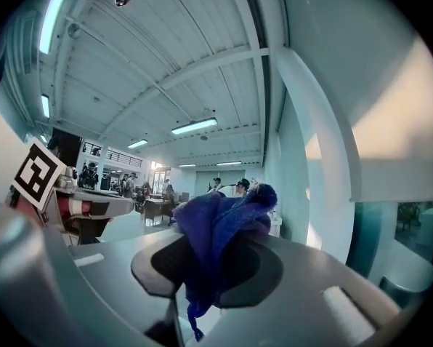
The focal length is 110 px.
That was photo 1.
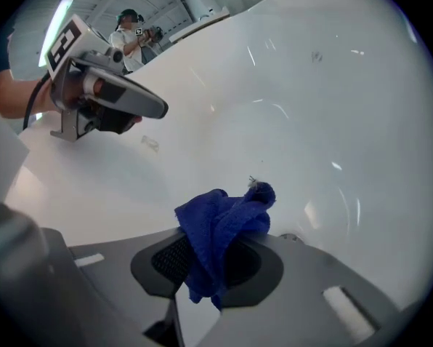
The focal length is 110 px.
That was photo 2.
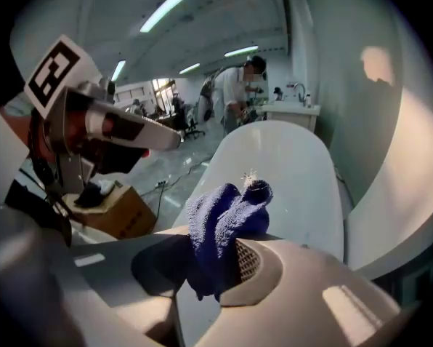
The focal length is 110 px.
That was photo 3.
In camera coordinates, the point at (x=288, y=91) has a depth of 6.0ft.
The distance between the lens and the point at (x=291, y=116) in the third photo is 2.6ft.
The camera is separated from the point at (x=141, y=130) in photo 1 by 9.6ft.
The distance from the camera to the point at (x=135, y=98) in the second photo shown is 0.3ft.
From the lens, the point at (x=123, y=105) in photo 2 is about 0.3ft away.
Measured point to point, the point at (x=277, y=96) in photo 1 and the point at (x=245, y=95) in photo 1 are 2.1ft apart.
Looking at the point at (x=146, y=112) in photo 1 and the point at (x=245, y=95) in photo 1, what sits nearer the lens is the point at (x=245, y=95) in photo 1.
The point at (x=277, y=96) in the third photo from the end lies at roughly 4.5ft from the camera.
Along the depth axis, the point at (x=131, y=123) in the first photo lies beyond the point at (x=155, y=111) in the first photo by 1.1ft.
